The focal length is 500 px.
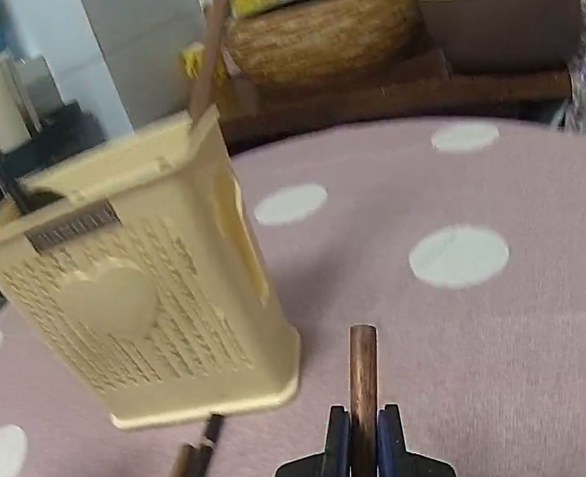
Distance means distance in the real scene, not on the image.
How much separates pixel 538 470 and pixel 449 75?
62.0 centimetres

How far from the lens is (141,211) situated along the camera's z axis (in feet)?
0.681

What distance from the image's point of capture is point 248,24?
76.1cm

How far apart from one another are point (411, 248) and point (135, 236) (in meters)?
0.216

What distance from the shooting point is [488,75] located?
2.109 ft

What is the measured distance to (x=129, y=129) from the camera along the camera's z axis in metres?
0.983

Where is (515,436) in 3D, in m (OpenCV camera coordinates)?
(0.106, 0.095, 0.207)

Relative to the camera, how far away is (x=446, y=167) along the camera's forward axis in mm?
448

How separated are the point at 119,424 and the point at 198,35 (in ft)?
3.612

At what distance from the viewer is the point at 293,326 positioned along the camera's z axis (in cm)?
32.5

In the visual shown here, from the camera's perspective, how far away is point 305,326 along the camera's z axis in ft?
1.078

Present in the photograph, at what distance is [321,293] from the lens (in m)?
0.353

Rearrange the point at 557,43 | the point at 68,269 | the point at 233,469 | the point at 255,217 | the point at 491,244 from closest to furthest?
the point at 68,269, the point at 233,469, the point at 491,244, the point at 255,217, the point at 557,43

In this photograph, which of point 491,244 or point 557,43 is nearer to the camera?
point 491,244

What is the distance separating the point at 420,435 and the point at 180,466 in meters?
0.135

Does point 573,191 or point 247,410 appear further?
point 573,191

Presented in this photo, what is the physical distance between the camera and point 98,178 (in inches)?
10.81

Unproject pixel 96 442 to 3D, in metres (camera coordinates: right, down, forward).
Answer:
(-0.139, 0.133, 0.299)

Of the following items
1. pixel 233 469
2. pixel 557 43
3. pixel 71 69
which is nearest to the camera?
pixel 233 469

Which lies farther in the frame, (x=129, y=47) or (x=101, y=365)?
(x=129, y=47)

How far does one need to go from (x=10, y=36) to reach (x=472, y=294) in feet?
3.616

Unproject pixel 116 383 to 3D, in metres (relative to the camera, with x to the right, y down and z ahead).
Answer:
(-0.110, 0.085, 0.280)

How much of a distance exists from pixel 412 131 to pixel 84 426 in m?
0.442
